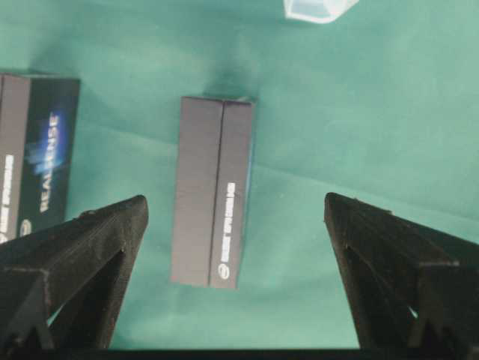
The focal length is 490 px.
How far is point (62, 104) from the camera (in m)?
0.406
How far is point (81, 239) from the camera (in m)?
0.108
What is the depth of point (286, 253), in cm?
45.2
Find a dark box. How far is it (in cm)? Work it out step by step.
Pixel: (215, 142)
Edges: (203, 286), (218, 100)
Span in the image = √((218 - 203)² + (286 - 100)²) = 187 px
True span ≈ 13.9 cm
Distance from the camera = focal length · true span / span in the image = 490 · 13.9 / 187 = 36.4 cm
